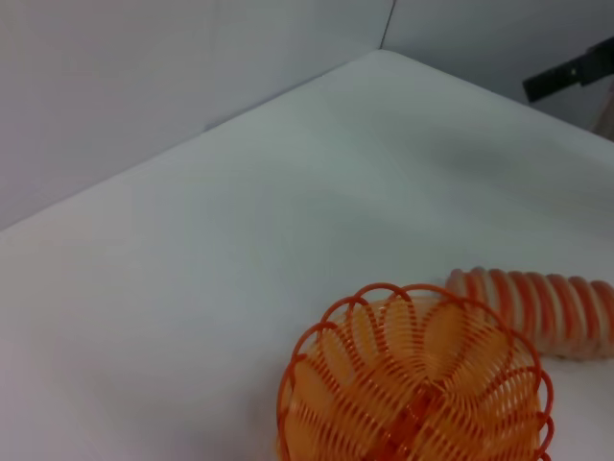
farther object (pixel 379,87 | the basket at 416,383) ... pixel 379,87
the bread at 536,307 distance from viewpoint ... 38.5 cm
distance camera to pixel 401,22 ... 82.6 cm
depth separation pixel 379,424 to pixel 401,208 ... 20.1 cm
pixel 86,171 z-depth ... 44.1 cm
distance from camera to pixel 290,136 ... 57.6 cm
d(the bread at 536,307, the basket at 416,383) ... 10.7 cm
real distance pixel 379,424 to pixel 379,87 ... 49.4 cm
